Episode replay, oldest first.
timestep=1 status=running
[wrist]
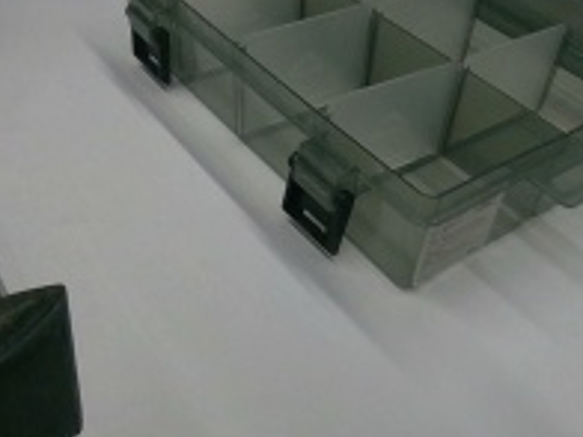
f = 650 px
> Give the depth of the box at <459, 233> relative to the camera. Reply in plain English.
It's about 20.0 cm away.
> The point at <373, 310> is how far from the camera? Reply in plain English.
That's 20.1 cm.
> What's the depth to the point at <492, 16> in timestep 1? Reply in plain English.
Looks like 29.4 cm.
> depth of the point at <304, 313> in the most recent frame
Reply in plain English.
Roughly 19.9 cm from the viewpoint.
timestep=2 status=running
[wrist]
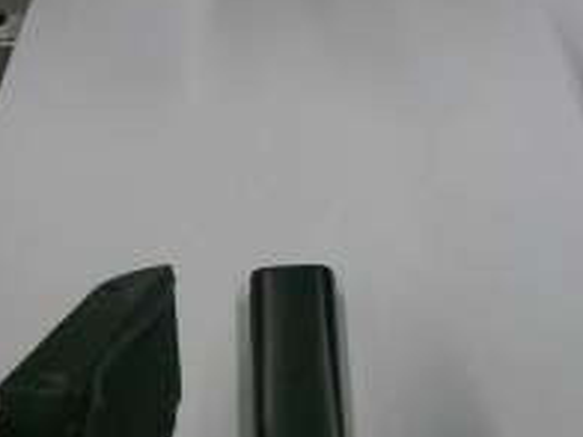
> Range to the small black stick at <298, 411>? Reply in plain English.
It's about 11.9 cm away.
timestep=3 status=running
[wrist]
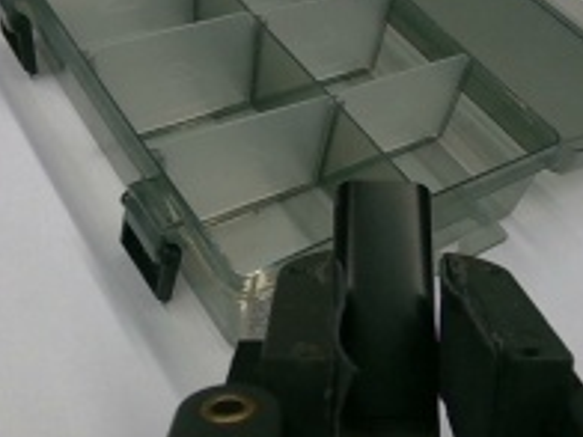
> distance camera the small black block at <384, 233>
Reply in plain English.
Close to 9.6 cm.
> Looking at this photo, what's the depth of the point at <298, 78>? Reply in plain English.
Roughly 22.8 cm from the viewpoint.
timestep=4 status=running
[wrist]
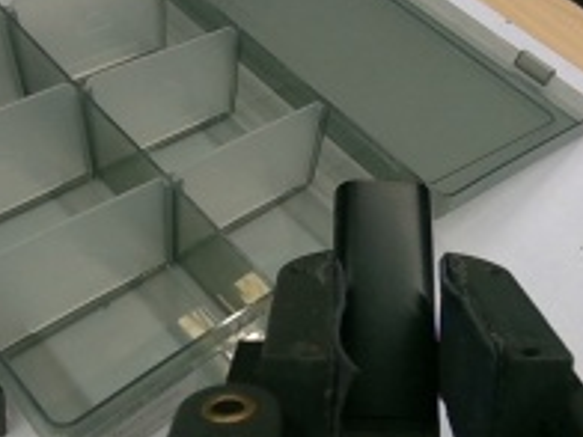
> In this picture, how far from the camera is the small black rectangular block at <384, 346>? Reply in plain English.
I'd estimate 8.5 cm.
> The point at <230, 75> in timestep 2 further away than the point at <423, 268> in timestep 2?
Yes.
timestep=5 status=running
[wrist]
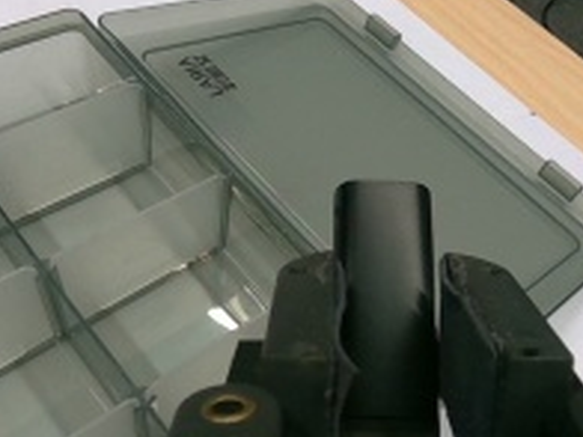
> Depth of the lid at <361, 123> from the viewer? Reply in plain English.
29.0 cm.
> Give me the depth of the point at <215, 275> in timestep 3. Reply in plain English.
17.1 cm, roughly.
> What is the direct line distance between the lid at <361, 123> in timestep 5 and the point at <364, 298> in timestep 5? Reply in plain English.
It comes to 20.8 cm.
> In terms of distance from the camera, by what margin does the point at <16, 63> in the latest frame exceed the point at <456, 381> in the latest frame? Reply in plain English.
16.2 cm farther.
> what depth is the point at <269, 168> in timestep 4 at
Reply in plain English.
The camera is 22.6 cm from the point at <269, 168> in timestep 4.
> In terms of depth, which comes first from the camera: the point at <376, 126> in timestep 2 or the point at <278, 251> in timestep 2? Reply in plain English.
Should be the point at <278, 251> in timestep 2.
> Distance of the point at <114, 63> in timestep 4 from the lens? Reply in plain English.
It's 28.2 cm away.
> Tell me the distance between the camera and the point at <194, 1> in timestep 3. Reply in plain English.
About 27.7 cm.
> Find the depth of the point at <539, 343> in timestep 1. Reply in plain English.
19.4 cm, roughly.
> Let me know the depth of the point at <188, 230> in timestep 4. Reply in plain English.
Close to 19.8 cm.
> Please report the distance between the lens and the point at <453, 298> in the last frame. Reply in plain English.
About 8.4 cm from the camera.
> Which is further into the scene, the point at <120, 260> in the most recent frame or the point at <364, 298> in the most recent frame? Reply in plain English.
The point at <120, 260> in the most recent frame lies farther out.
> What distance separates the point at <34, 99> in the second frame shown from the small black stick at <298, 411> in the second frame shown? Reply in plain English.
~12.9 cm
